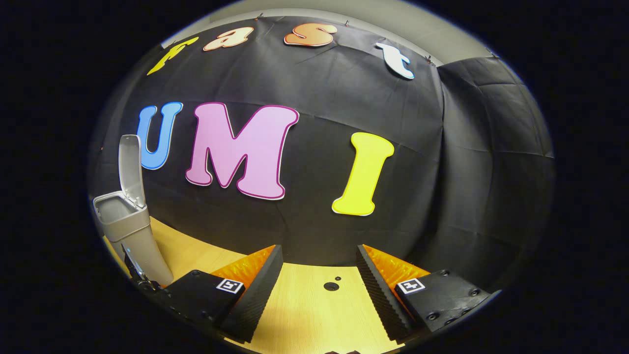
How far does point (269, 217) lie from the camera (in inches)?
19.34

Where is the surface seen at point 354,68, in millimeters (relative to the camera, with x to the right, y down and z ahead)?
(135, -456, 403)

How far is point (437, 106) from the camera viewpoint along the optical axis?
483 millimetres

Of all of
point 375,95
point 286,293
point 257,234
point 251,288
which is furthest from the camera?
point 257,234

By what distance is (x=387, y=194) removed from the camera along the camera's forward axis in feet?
1.726

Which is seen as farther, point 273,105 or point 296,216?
point 296,216

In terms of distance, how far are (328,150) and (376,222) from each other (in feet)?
1.173

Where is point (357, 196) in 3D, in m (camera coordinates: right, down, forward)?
(0.135, 0.055, 0.508)

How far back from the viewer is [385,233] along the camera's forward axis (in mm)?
570

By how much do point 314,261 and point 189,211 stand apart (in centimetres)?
56.0

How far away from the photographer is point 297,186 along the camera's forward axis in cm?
47.2

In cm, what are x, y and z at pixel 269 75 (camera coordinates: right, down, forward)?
(-14.9, -38.2, 36.9)

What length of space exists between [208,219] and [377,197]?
63.3 centimetres

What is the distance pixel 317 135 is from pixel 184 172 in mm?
487

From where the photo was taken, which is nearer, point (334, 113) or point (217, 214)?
point (334, 113)

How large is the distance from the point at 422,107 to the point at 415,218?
542mm

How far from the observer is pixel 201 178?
42.0 cm

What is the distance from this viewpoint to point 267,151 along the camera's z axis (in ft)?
1.399

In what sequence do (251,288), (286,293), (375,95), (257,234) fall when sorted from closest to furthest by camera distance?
(251,288) → (286,293) → (375,95) → (257,234)

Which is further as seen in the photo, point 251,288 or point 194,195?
point 194,195

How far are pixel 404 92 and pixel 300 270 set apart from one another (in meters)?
0.903

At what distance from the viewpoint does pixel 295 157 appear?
1.461 feet

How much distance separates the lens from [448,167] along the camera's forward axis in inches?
19.78
